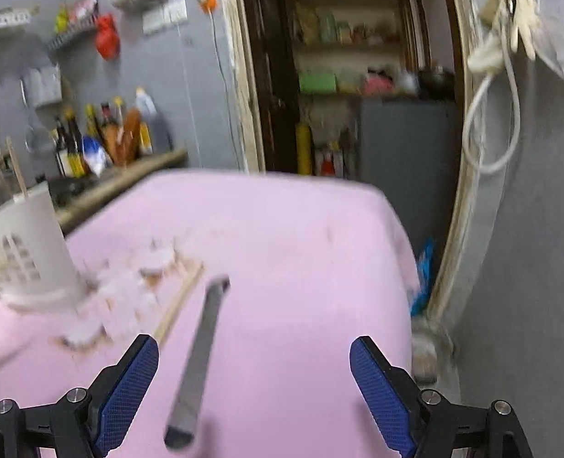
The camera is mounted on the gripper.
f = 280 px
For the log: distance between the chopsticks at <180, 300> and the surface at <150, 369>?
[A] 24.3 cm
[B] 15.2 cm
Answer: [B] 15.2 cm
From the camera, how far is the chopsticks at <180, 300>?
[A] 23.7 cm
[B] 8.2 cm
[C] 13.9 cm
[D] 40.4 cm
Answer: [A] 23.7 cm
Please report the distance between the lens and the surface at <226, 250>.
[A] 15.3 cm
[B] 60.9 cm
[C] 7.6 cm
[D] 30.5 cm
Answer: [D] 30.5 cm
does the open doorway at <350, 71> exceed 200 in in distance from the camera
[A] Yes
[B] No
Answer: [B] No
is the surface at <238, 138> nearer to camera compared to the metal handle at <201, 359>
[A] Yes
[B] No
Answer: [B] No
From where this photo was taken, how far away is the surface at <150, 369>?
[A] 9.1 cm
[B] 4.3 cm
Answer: [A] 9.1 cm
